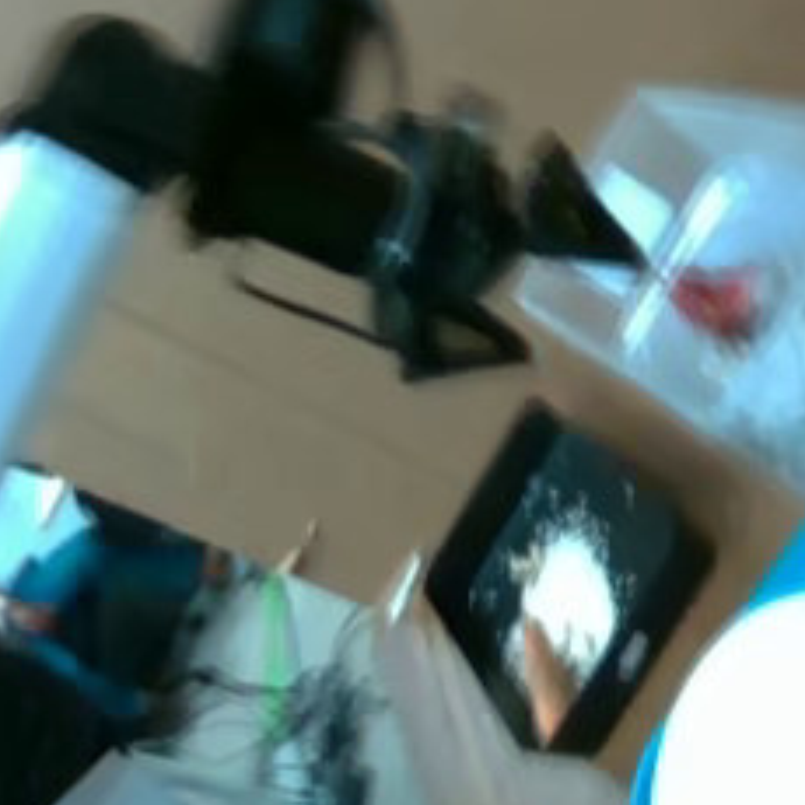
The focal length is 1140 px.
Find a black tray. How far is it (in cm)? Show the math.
Pixel: (551, 470)
Opposite edges: (489, 693), (630, 468)
Apparent size = √((630 − 489)² + (693 − 468)²) = 266 px
Physical size ≈ 19.3 cm
Distance from the camera = focal length × physical size ÷ apparent size = 1140 × 19.3 ÷ 266 = 82.7 cm
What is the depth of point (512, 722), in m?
0.78
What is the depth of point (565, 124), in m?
0.93
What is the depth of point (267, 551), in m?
0.97
